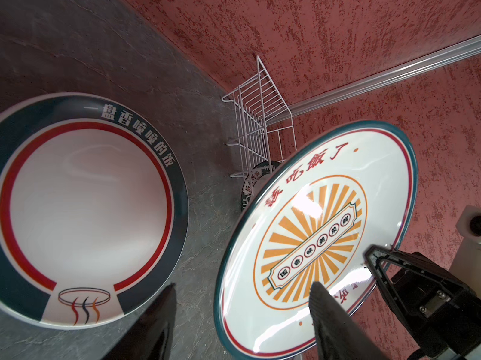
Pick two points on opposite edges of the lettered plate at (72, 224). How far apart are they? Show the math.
Actual size ≈ 18.1 cm
Edge pixels: (72, 93), (72, 328)
Size in the image = 328 - 93 = 235 px
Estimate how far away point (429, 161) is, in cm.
60.7
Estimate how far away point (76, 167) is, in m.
0.19
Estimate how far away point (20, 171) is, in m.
0.15
